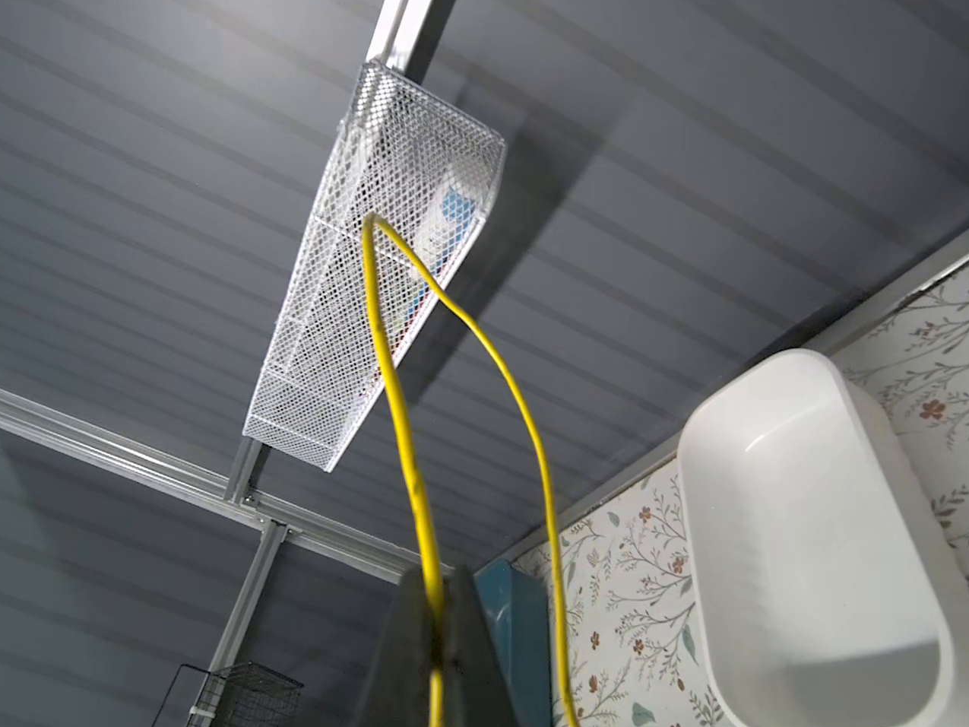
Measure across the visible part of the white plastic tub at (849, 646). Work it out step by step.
Physical size: about 16.8 cm
Edges: (702, 629), (934, 521)
Size in pixels = sqrt((934 - 702)^2 + (629 - 521)^2) = 256 px
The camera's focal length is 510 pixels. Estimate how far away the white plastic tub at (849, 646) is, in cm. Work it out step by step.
Depth = focal length * physical size / size in pixels = 510 * 16.8 / 256 = 33.5 cm
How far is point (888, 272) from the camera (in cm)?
44.7
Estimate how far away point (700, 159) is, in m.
0.41
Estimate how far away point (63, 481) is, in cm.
85.2
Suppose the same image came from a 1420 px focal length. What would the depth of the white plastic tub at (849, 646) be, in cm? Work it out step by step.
Depth = focal length * physical size / size in pixels = 1420 * 16.8 / 256 = 93.2 cm
